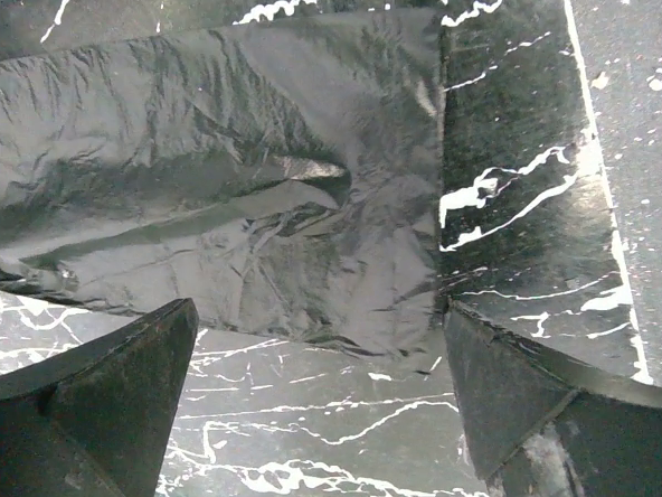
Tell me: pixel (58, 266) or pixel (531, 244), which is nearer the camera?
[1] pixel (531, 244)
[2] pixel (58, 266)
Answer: 1
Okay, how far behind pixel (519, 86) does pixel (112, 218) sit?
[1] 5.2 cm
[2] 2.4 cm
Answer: 1
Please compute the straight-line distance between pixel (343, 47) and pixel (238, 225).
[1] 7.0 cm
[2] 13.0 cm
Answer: 1
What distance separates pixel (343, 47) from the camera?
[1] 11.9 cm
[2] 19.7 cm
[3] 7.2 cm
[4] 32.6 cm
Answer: 1
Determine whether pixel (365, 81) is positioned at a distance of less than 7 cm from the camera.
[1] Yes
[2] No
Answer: 2
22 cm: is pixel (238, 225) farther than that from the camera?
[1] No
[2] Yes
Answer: 1
